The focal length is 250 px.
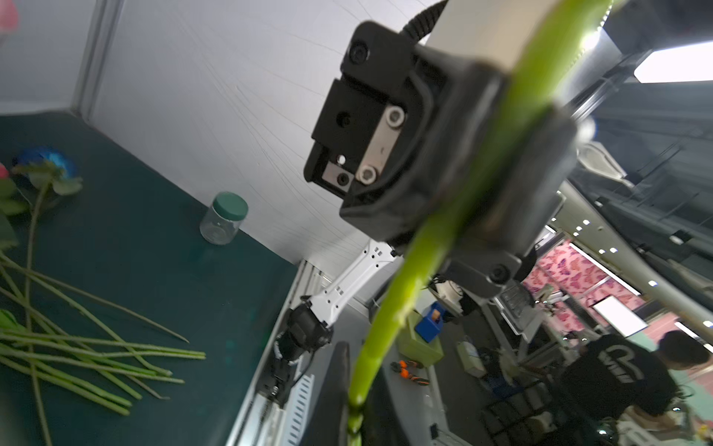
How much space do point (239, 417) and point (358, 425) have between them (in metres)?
0.486

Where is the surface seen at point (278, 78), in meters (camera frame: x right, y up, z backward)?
(-0.189, 0.328, -0.633)

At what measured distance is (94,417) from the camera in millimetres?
325

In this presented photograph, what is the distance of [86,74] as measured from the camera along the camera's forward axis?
62.8 centimetres

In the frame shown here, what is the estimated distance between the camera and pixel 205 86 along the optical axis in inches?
25.90

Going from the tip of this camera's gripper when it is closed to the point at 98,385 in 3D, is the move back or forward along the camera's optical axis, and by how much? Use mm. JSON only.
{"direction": "forward", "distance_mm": 251}

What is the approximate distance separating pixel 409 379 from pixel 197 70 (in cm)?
102.3

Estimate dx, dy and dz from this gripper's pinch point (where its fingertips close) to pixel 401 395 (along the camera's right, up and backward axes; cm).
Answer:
(14.0, -42.9, -62.0)

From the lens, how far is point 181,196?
681 millimetres

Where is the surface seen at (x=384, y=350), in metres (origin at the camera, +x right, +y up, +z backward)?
(0.008, -0.033, -0.067)

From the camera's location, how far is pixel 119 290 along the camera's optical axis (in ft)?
1.437

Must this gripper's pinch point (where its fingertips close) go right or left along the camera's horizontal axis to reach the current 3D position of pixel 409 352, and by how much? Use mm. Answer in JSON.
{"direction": "right", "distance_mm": 193}

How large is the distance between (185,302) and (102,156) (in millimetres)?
421

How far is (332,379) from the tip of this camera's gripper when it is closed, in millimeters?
23

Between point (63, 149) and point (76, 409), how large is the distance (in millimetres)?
525

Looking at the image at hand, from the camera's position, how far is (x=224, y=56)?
0.627 metres

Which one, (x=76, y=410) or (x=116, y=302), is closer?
(x=76, y=410)

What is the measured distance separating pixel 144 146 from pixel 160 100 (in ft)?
0.458

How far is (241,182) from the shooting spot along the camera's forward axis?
749 mm

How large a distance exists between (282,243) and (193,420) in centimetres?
48.0

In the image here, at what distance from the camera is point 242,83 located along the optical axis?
647mm

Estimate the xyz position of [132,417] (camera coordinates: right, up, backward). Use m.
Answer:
(-0.307, -0.262, -0.346)

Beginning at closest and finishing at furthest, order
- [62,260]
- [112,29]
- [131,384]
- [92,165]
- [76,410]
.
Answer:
[76,410]
[131,384]
[62,260]
[92,165]
[112,29]

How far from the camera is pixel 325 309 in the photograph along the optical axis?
0.509 metres

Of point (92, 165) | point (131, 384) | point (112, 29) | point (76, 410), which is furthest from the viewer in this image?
point (112, 29)

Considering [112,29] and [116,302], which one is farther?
[112,29]

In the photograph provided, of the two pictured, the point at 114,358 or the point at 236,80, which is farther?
the point at 236,80
